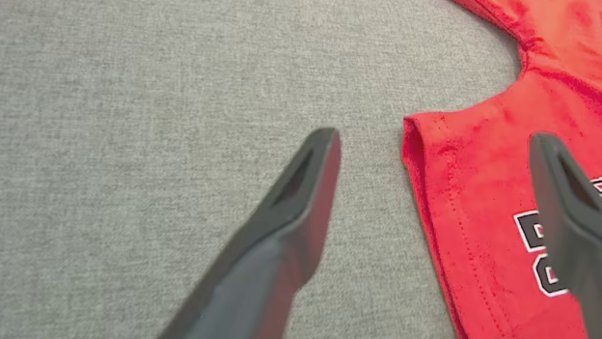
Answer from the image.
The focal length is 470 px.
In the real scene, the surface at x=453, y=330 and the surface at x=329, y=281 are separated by 1.9 inches, point to point.
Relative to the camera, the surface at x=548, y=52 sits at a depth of 9.0 inches.
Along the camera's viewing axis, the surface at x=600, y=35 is 9.7 inches out.
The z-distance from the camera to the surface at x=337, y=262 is 6.7 inches.
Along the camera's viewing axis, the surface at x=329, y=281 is 6.6 inches out.
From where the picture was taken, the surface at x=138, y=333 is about 6.0 inches away.
